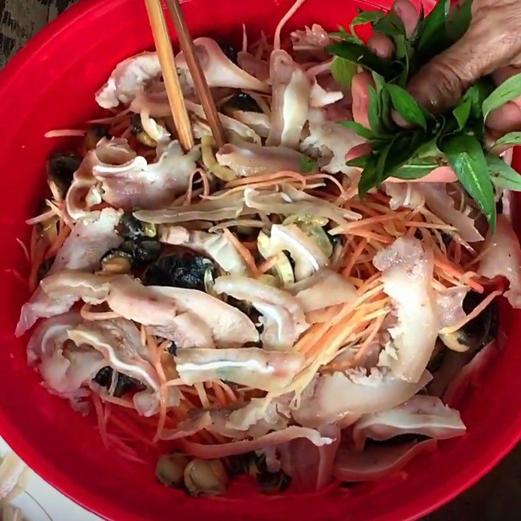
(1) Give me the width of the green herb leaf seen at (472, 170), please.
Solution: 1.4 cm
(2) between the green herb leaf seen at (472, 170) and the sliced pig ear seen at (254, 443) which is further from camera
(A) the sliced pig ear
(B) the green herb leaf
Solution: A
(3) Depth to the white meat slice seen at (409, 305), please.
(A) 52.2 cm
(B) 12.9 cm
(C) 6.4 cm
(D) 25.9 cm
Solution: A
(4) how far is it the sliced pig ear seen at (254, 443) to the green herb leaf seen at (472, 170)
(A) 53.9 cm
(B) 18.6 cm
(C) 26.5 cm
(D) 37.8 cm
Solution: B
